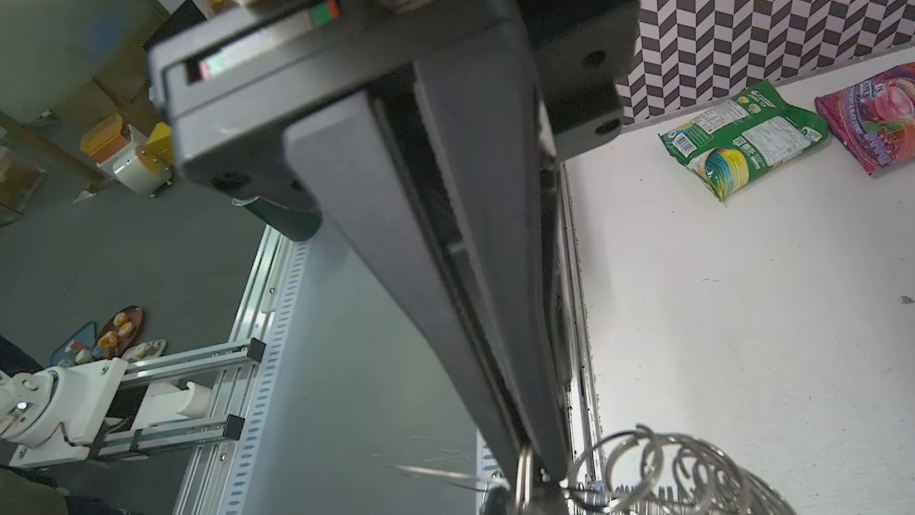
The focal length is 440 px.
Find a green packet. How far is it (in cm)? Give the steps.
Position in the image: (741, 138)
Endpoints: (689, 169), (795, 106)
Apparent span = sqrt((795 - 689)^2 + (169 - 106)^2) = 123 px
Actual span ≈ 15.4 cm
Depth = focal length * actual span / apparent span = 440 * 15.4 / 123 = 55.1 cm
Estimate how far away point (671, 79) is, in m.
0.623
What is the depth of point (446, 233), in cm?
9.2
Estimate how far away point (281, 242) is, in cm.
80.4
